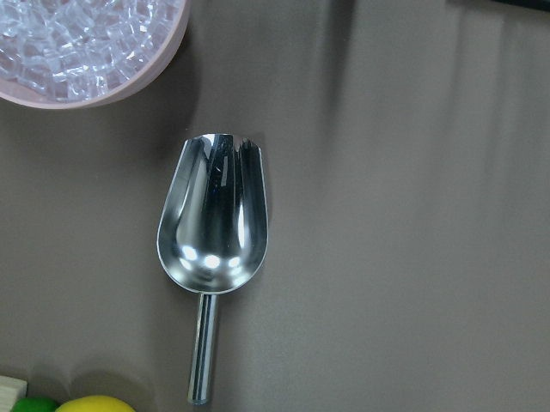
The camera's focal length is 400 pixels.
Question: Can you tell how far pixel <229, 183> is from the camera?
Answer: 14.3 inches.

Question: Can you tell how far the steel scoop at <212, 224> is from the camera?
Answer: 14.2 inches.

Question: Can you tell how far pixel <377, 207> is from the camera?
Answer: 15.1 inches.

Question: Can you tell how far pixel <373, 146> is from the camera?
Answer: 15.0 inches.

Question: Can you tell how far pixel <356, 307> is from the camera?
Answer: 15.4 inches.

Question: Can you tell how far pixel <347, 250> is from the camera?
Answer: 15.2 inches.

